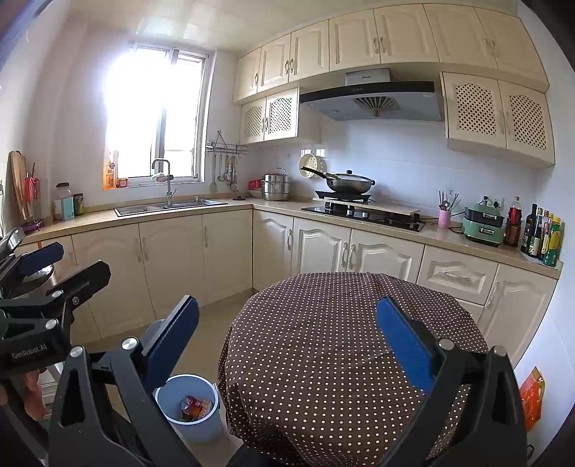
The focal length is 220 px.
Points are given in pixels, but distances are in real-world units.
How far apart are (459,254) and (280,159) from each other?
1.812m

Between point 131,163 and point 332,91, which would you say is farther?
point 131,163

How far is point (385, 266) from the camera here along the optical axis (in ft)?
3.450

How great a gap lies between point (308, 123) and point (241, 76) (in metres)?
0.913

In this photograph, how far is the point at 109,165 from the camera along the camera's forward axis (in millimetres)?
1234

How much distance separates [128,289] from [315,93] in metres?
1.673

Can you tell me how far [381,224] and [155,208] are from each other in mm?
1420

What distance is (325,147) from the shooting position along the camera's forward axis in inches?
70.44

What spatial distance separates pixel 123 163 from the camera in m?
1.383

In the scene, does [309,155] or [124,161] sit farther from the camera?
[309,155]

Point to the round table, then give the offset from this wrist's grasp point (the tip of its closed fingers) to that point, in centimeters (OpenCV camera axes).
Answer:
(323,345), offset (6.5, 16.3, 23.2)

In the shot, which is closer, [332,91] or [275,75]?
[332,91]

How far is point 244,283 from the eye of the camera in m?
1.755

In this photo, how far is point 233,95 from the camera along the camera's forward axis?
6.139 feet

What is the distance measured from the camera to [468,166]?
1.050 metres

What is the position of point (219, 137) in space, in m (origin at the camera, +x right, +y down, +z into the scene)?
(-0.646, -0.922, 1.905)

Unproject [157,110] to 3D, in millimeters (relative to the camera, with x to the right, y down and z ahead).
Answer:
(-1136, -1091, 1475)

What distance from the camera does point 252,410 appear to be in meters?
0.235
